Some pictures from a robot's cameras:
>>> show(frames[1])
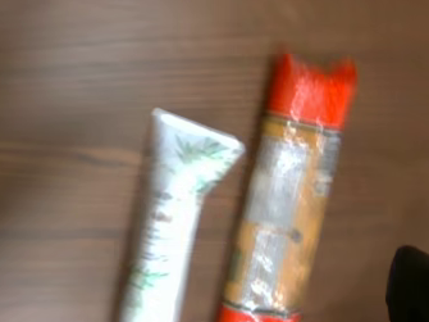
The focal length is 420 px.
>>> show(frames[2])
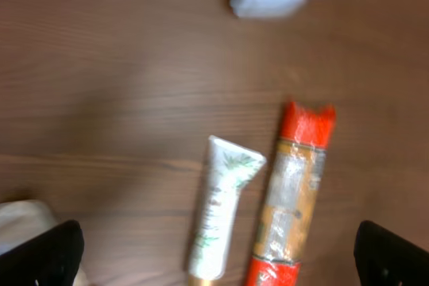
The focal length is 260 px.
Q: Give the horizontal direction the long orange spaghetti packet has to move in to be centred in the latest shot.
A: Left
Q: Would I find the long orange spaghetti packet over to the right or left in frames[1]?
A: Right
